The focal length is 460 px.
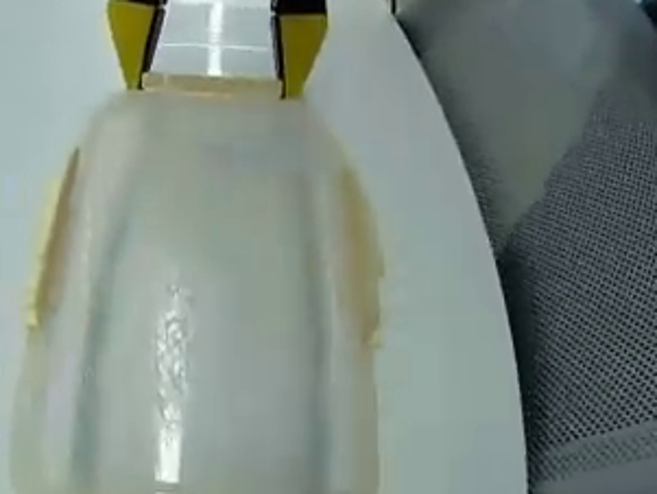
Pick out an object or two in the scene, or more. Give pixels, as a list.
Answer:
- clear plastic food container (199, 337)

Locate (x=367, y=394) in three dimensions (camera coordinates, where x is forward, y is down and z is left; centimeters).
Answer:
(20.6, 6.6, -2.0)

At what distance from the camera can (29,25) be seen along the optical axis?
318 mm

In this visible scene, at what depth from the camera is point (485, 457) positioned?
0.700 feet

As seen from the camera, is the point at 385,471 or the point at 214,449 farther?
the point at 385,471

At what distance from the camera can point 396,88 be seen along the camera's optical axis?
35.2cm

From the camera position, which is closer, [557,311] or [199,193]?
[199,193]

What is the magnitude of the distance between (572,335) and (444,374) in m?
0.091

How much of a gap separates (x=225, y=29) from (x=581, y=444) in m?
0.378

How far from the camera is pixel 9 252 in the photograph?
0.203 metres

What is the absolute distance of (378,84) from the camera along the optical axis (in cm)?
34.9

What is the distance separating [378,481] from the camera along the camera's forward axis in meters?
0.192

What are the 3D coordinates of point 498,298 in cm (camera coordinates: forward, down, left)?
(26.8, 2.6, -10.5)

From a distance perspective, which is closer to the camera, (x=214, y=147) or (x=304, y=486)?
(x=304, y=486)

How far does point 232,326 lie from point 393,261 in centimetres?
10.6

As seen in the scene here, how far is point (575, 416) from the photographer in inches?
8.77

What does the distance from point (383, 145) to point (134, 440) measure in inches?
9.37

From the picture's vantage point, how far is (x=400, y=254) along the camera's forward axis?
262mm
